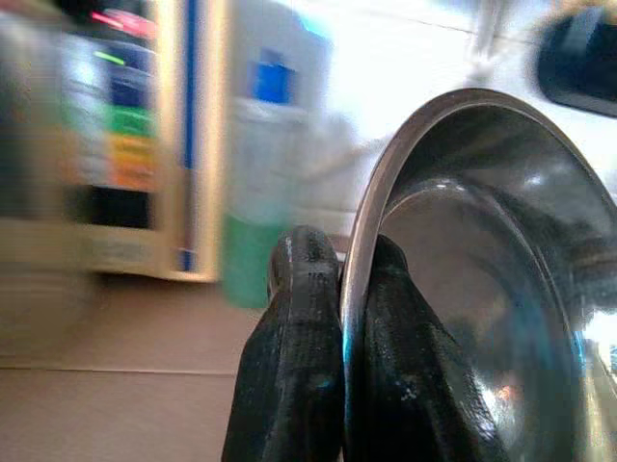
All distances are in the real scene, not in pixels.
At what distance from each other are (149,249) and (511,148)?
0.259m

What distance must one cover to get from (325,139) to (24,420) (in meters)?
0.381

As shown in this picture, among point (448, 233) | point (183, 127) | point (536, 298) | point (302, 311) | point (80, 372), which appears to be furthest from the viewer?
point (183, 127)

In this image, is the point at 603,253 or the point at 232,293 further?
the point at 232,293

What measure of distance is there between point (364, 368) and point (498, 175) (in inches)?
5.14

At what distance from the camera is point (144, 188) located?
0.934 ft

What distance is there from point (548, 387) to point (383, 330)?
155 millimetres

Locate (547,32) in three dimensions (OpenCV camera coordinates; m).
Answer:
(0.277, -0.234, 0.447)

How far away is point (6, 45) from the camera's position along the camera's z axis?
20.1cm

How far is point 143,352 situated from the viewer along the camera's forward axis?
0.263 meters

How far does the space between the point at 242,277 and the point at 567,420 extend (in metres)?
0.230

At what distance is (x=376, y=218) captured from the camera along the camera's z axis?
77mm

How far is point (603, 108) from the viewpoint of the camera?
1.641 ft

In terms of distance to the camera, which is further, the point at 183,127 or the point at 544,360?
the point at 183,127

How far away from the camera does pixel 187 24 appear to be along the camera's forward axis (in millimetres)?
250

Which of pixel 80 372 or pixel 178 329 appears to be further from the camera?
pixel 178 329

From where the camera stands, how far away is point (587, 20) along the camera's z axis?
430 mm

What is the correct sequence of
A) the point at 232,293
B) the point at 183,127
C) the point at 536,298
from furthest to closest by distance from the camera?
the point at 232,293, the point at 183,127, the point at 536,298

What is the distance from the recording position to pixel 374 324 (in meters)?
0.065

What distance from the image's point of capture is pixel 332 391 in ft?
0.182

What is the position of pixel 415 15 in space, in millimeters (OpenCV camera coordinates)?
(121, -249, 439)

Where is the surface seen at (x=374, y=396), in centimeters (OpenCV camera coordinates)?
(1.0, 2.6, 6.1)

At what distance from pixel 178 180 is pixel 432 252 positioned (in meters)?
0.202
